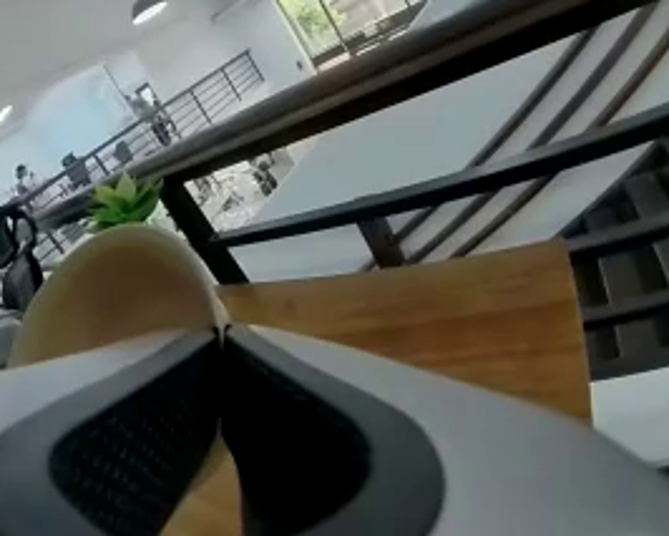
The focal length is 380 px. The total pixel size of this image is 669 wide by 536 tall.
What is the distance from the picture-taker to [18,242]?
34.69 inches

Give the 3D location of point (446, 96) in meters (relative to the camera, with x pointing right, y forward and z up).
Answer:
(0.620, 1.881, 0.843)

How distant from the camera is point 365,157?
7.515ft

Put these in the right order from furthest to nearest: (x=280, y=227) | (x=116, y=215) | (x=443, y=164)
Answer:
(x=443, y=164), (x=280, y=227), (x=116, y=215)

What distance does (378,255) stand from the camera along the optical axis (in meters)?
2.65

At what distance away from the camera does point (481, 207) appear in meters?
2.25

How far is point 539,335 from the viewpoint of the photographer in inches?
16.42

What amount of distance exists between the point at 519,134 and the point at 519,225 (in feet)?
1.83

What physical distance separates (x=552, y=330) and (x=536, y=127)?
180.0 cm

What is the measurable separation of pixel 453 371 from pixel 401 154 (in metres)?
1.93

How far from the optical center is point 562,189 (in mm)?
2021

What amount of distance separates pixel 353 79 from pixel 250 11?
6309mm

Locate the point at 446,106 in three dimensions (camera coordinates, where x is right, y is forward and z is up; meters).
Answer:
(0.623, 1.917, 0.801)

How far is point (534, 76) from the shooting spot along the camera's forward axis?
1673 mm

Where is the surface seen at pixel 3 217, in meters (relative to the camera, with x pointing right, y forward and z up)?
(-0.906, 0.809, 0.077)

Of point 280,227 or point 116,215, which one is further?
point 280,227

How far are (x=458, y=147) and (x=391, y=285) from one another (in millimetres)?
1731

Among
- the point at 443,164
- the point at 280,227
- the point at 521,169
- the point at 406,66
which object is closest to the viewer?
the point at 406,66

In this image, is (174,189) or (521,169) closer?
(521,169)

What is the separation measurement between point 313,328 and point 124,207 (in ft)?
1.28

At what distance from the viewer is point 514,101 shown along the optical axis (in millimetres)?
1791

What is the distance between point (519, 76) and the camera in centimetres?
169.8

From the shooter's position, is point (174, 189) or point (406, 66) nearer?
point (406, 66)
